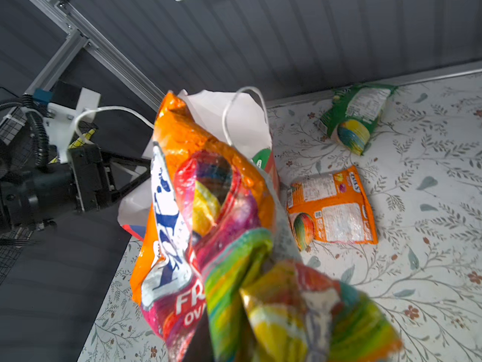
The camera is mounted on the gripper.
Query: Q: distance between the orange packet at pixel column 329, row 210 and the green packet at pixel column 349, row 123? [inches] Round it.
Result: about 7 inches
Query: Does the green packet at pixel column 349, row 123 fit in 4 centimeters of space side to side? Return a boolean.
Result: false
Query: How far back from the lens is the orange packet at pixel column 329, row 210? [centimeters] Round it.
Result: about 44 centimeters
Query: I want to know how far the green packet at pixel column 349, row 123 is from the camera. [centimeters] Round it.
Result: about 49 centimeters
